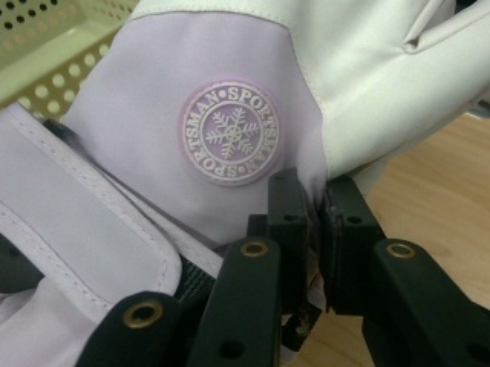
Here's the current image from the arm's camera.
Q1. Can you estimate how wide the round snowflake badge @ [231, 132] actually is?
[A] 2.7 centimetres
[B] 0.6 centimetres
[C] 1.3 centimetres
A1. A

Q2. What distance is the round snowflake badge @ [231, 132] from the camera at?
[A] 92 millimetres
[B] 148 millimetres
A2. A

